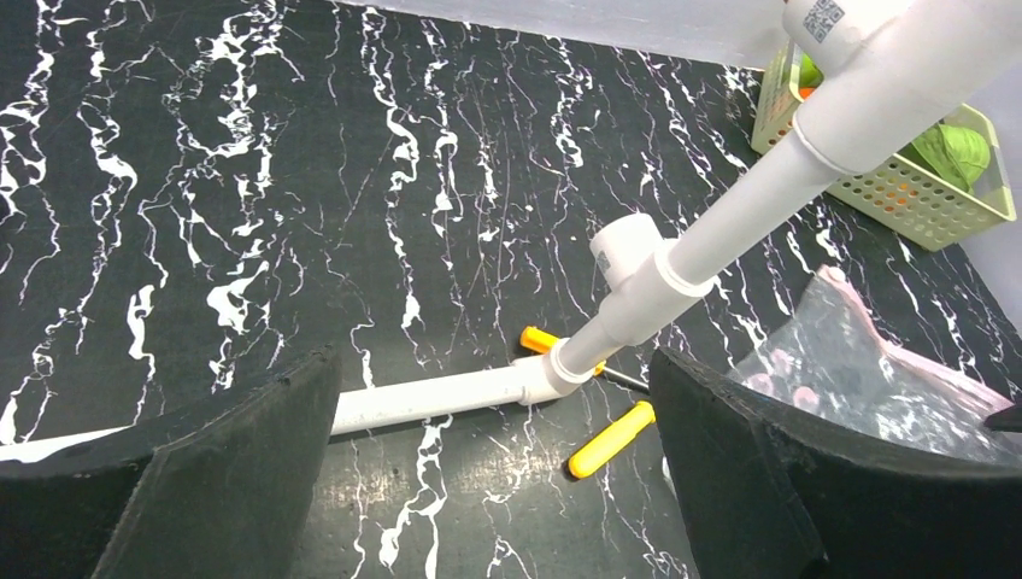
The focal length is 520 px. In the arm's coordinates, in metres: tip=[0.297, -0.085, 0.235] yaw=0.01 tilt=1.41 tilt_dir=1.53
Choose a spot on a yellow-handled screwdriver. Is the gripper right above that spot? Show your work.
Yellow-handled screwdriver: pixel (601, 449)
Where the gripper would land: (393, 490)
Offset right in the picture ~ 0.142 m
Offset up in the picture ~ 0.033 m
Picture right, in the arm's axes = (cos(yaw), sin(yaw)) = (cos(0.01), sin(0.01)) = (1.000, 0.010)
Picture up, in the arm's axes = (-sin(yaw), cos(yaw)) = (-0.010, 1.000)
Move = offset right * picture right + offset up * picture up = 0.142 * (1.000, 0.010) + 0.033 * (-0.010, 1.000) = (0.142, 0.034) m
Target = tip + move = (0.297, -0.085) + (0.142, 0.034) = (0.439, -0.051) m
Distance to move = sqrt(0.142**2 + 0.034**2) = 0.146 m
Lined up (within 0.02 m)? 0.146 >= 0.02, so no
